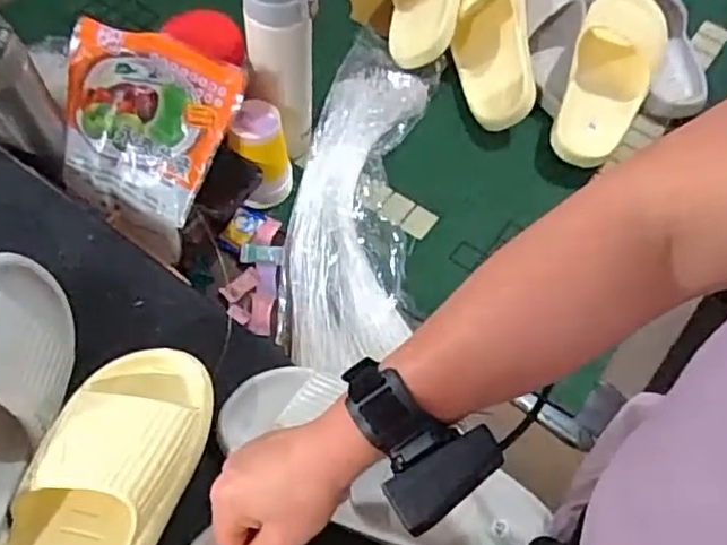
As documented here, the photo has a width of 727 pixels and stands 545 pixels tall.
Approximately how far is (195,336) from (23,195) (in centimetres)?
21.4

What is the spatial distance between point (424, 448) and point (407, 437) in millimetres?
12

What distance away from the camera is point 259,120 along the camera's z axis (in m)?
0.715

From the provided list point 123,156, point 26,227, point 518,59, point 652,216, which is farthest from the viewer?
point 518,59

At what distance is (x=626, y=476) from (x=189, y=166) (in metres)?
0.480

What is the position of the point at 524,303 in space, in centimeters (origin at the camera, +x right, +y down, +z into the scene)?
(8.5, 1.7, 36.5)

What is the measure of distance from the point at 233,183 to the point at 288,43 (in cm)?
14.5

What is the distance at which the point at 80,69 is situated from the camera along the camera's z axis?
686 millimetres

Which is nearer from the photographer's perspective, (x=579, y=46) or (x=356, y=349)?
(x=356, y=349)

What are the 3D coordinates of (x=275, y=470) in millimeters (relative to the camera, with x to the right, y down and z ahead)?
(-52, 118, 402)

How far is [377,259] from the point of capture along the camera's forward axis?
0.721m

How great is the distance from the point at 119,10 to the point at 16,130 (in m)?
0.358

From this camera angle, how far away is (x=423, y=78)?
0.856m

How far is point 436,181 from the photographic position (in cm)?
81.3

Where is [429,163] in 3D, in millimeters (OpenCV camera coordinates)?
(78, -127, 825)

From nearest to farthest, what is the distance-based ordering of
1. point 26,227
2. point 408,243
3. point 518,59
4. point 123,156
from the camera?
point 26,227 < point 123,156 < point 408,243 < point 518,59

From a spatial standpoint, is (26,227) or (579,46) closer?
(26,227)

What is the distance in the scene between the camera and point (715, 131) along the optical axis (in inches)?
13.05

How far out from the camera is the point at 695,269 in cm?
34.8

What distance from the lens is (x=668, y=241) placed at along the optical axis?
0.343m

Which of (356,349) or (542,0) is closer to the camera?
(356,349)

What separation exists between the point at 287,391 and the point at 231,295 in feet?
0.674

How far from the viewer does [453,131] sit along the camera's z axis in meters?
0.843
